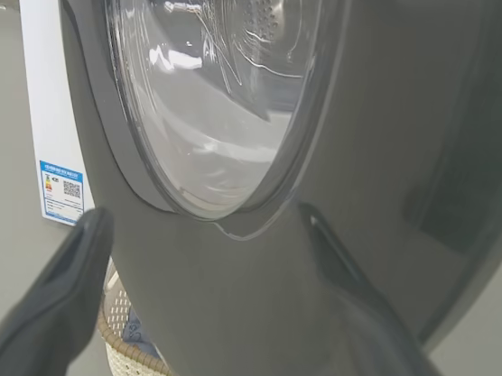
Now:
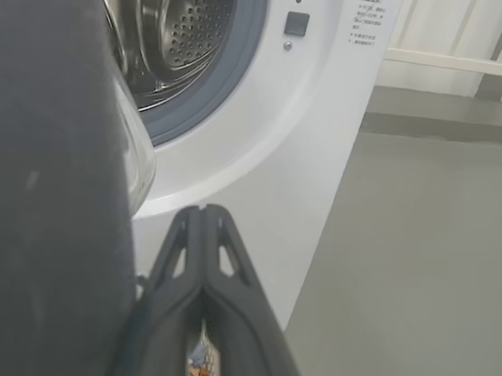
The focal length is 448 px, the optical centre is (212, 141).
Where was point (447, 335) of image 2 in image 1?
out of view
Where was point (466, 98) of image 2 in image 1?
out of view
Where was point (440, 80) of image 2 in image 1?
out of view
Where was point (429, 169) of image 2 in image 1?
out of view
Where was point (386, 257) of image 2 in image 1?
out of view
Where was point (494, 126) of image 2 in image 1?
out of view
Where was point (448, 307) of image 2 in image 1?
out of view
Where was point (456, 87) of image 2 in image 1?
out of view
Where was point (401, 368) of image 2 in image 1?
out of view
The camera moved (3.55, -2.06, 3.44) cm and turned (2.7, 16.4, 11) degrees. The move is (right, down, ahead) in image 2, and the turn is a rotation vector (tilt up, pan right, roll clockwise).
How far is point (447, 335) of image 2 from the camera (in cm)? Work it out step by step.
Same point in image 1: out of view, so can't triangulate
Depth by eye: about 67.7 cm
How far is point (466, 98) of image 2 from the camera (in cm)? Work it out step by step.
Same point in image 1: out of view, so can't triangulate
Depth by eye: about 149.6 cm
